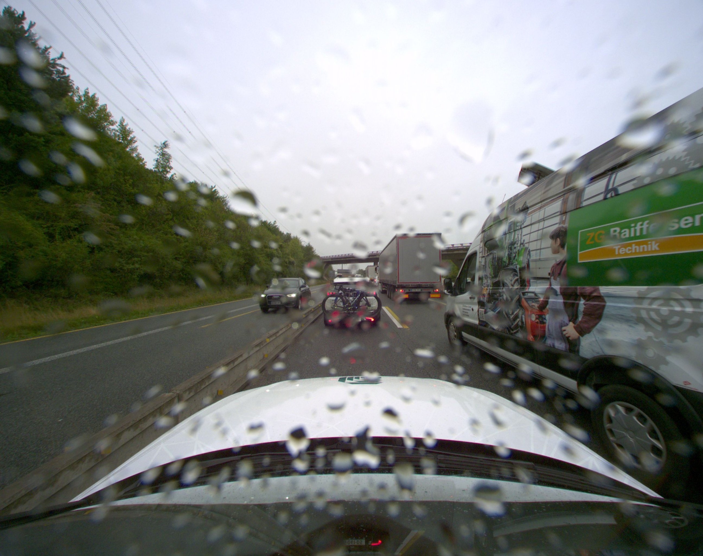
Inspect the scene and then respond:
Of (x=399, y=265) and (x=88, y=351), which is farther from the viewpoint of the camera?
(x=399, y=265)

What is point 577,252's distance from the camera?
2.42m

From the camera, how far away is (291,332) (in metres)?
6.42

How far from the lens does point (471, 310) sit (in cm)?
470

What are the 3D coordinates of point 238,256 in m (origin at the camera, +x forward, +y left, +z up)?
(29.99, 13.43, 2.19)

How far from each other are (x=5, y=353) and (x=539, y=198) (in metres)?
10.2

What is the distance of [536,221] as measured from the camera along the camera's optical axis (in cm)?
305

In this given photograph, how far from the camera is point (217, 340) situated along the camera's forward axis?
6.61 metres

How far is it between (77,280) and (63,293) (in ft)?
3.83

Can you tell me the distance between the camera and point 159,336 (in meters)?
7.13

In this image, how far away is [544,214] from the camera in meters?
2.91

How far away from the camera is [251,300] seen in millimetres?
19281

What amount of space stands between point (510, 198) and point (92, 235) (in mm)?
16826

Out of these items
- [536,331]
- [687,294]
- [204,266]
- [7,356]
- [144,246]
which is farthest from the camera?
[204,266]

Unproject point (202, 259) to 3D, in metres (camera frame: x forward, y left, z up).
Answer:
(21.93, 12.87, 1.35)

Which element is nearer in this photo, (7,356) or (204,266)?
(7,356)

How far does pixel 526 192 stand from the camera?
3350 mm

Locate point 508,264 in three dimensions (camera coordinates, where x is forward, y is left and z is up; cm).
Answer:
(351, -203, 16)

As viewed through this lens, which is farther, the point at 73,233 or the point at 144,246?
the point at 144,246

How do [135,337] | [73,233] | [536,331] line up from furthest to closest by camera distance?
[73,233], [135,337], [536,331]

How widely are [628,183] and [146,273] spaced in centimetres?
2137

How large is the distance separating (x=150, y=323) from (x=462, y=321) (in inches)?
406

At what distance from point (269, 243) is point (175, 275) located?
93.3 feet
